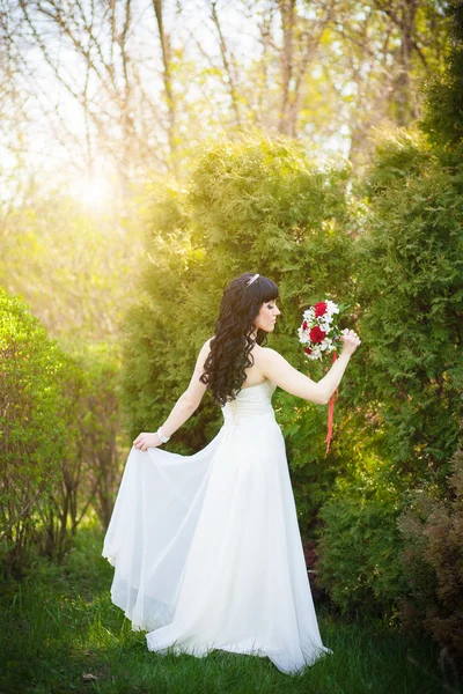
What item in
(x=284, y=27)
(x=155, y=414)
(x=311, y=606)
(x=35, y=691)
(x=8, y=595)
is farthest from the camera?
(x=284, y=27)

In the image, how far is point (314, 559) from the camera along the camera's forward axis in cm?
536

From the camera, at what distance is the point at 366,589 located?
4.81 meters

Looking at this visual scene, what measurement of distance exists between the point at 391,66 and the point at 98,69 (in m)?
4.25

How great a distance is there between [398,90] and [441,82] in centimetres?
446

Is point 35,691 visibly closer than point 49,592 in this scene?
Yes

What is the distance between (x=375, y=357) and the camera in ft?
15.4

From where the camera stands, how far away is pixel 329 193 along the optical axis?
17.7ft

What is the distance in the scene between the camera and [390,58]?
10.4 m

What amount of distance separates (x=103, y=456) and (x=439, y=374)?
4296 mm

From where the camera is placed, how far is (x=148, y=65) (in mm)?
9461

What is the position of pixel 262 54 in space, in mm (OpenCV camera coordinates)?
(454, -4325, 9617)

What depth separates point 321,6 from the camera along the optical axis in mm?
9047

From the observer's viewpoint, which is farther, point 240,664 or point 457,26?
point 457,26

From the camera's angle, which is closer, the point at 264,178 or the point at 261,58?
the point at 264,178

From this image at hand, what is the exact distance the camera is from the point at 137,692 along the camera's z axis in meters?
3.52

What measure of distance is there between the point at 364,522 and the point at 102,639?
79.0 inches

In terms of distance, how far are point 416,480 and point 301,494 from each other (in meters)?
1.14

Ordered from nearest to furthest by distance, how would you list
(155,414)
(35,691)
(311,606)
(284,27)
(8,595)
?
(35,691)
(311,606)
(8,595)
(155,414)
(284,27)

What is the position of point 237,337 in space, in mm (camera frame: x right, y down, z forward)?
(40, -62, 4070)

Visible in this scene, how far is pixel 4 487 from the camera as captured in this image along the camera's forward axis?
5.22m

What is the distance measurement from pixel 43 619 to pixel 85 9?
727cm

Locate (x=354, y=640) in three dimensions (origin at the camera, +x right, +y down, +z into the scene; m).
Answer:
(0.82, 1.94, 4.30)
